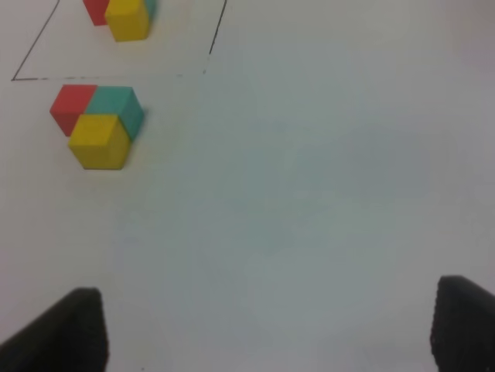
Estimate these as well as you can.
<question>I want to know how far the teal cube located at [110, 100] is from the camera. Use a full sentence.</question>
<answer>The camera is separated from the teal cube located at [110, 100] by 44.3 cm.</answer>
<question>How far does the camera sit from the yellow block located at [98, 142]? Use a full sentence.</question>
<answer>The camera is separated from the yellow block located at [98, 142] by 41.4 cm.</answer>
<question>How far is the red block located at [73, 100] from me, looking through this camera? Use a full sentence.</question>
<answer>As far as I can tell, the red block located at [73, 100] is 44.9 cm from the camera.</answer>
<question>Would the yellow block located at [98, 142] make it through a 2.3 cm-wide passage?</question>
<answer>No.</answer>
